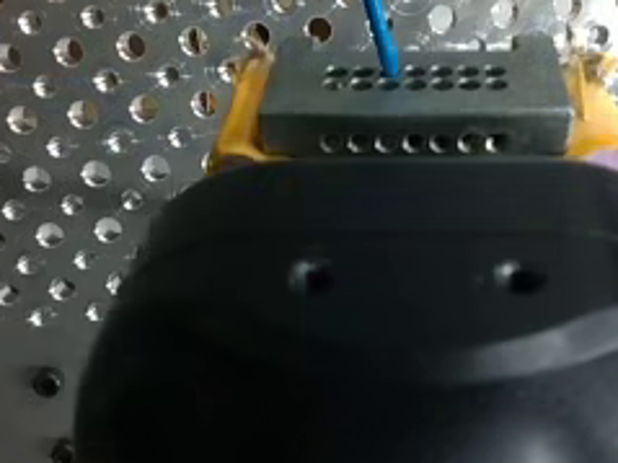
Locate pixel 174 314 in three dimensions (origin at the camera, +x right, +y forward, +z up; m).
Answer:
(-0.013, 0.079, -0.008)

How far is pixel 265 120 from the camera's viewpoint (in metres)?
0.12

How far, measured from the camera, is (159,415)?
0.250ft

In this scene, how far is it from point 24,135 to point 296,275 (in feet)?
0.72

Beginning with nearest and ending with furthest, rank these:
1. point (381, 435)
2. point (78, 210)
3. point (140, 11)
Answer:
point (381, 435), point (140, 11), point (78, 210)

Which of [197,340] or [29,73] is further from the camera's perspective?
[29,73]

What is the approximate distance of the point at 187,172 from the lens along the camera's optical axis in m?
0.27

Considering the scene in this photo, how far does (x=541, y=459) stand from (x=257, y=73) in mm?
91

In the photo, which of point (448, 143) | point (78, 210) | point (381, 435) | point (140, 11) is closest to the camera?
point (381, 435)

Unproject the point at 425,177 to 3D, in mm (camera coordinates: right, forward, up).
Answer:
(14, 91, 6)

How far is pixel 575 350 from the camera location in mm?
69

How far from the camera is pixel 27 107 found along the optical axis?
0.27 metres

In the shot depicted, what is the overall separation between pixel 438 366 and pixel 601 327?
17 mm

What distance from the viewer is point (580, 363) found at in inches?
2.69

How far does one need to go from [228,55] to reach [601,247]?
199 millimetres

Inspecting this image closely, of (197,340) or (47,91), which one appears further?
(47,91)

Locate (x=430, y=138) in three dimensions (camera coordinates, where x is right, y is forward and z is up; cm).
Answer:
(1.9, 12.0, 1.5)

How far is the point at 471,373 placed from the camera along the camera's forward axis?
6.7cm

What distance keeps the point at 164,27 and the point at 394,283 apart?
20.4cm

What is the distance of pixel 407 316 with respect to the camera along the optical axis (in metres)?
0.07

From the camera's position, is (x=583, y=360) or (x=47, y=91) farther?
(x=47, y=91)

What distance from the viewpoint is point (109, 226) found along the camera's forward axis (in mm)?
281
